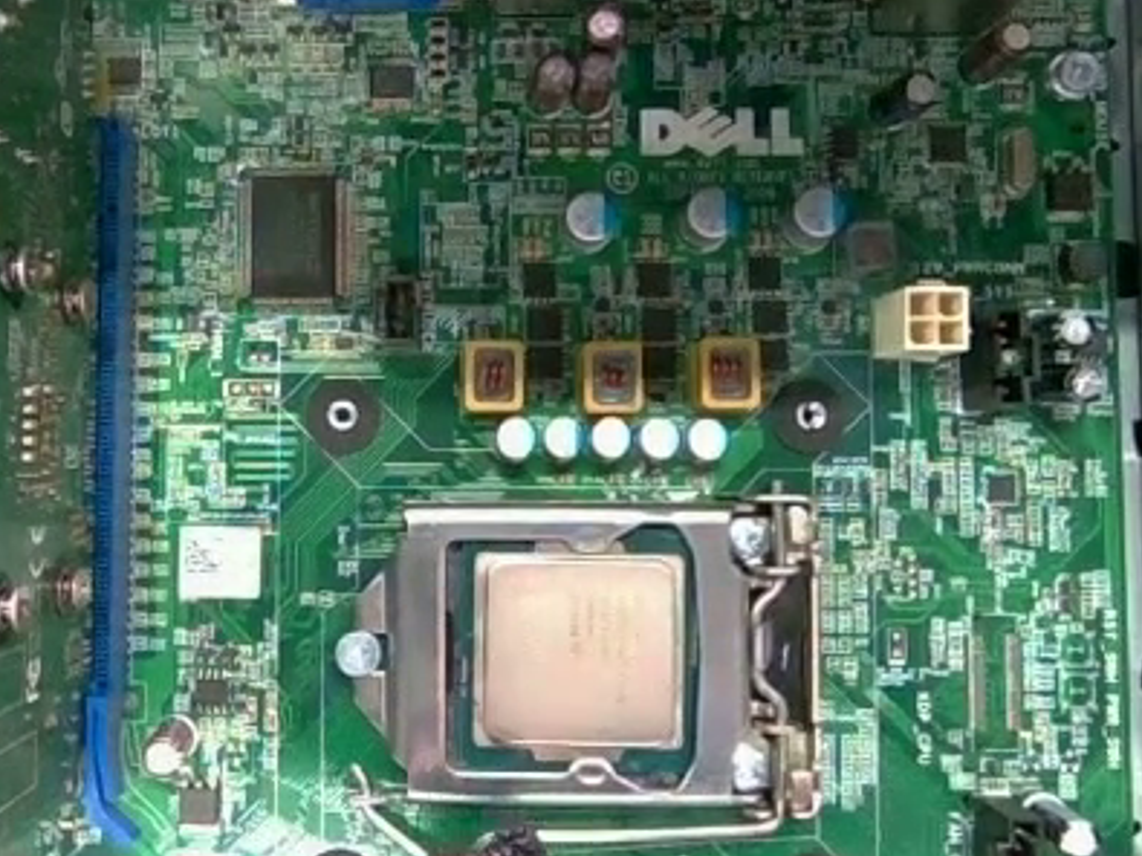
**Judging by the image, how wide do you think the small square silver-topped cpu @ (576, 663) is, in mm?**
32 mm

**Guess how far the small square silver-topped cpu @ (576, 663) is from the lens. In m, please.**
0.178 m

